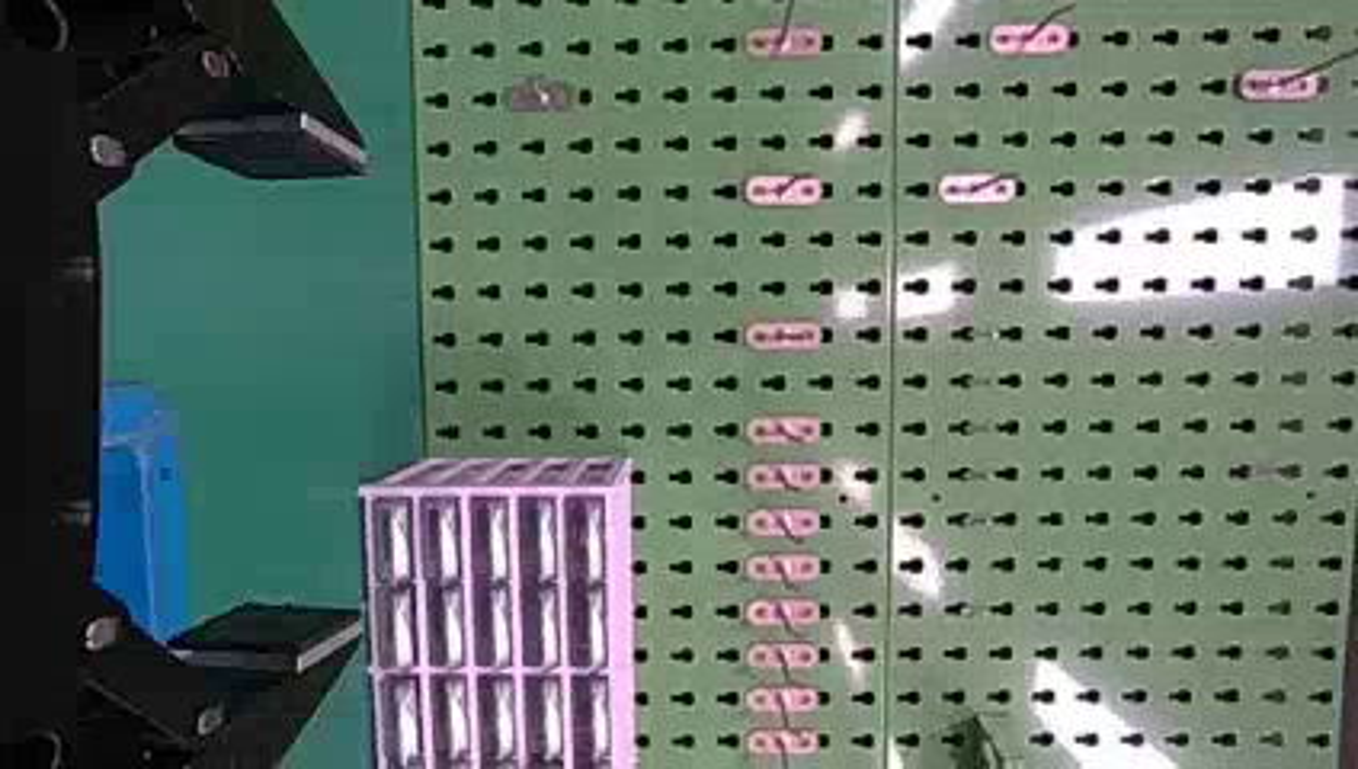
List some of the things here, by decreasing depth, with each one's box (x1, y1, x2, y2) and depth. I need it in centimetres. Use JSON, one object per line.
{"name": "pink pegboard hook", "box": [746, 599, 820, 628], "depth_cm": 76.0}
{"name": "pink pegboard hook", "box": [746, 686, 820, 715], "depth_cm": 75.8}
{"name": "pink pegboard hook", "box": [746, 644, 820, 670], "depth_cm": 75.4}
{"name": "pink pegboard hook", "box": [746, 554, 820, 583], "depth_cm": 74.9}
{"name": "pink pegboard hook", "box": [746, 509, 820, 542], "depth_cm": 74.2}
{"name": "pink pegboard hook", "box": [746, 465, 823, 493], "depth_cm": 73.7}
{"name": "pink pegboard hook", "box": [746, 417, 823, 445], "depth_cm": 73.7}
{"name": "green pegboard", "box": [413, 0, 1358, 769], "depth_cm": 72.7}
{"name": "pink pegboard hook", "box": [746, 320, 823, 352], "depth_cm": 72.6}
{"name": "pink pegboard hook", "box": [743, 173, 826, 208], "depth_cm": 71.1}
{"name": "pink pegboard hook", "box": [938, 173, 1022, 205], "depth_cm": 71.1}
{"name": "pink pegboard hook", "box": [746, 26, 826, 58], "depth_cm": 70.1}
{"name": "pink pegboard hook", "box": [1236, 70, 1326, 103], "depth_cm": 69.5}
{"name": "pink pegboard hook", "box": [990, 22, 1076, 58], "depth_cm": 69.5}
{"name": "pink drawer organizer", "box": [359, 458, 637, 769], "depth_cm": 59.0}
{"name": "blue plastic bin", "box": [96, 384, 189, 641], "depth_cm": 24.2}

